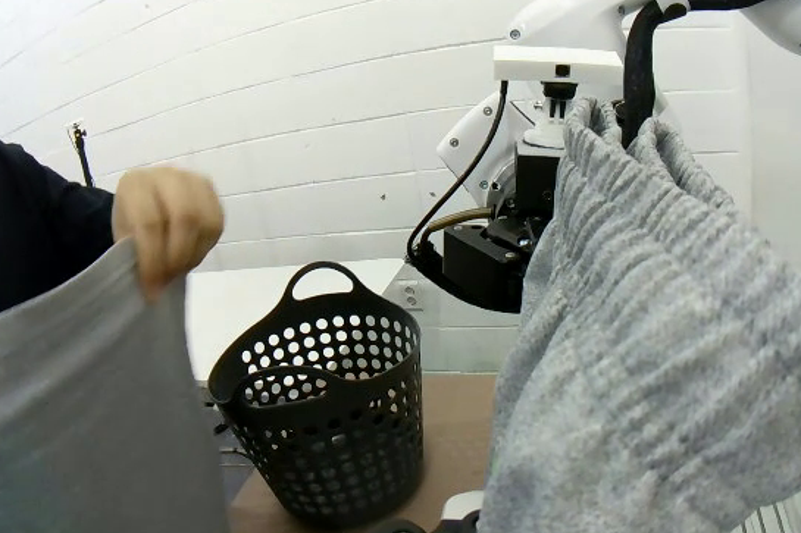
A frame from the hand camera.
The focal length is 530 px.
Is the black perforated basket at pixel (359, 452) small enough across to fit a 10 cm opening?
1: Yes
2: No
2: No
